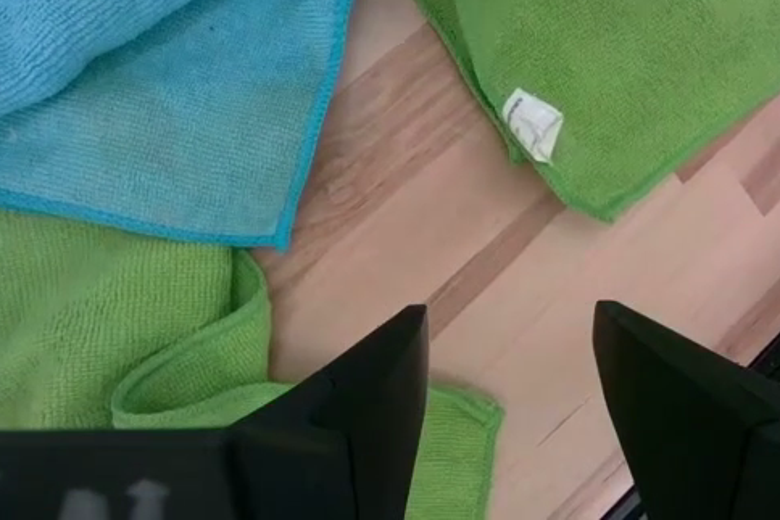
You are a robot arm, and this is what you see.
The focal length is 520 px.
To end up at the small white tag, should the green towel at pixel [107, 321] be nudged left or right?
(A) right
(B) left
(A)
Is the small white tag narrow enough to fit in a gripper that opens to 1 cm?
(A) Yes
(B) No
(B)
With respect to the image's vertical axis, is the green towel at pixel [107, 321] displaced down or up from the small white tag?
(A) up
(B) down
(B)
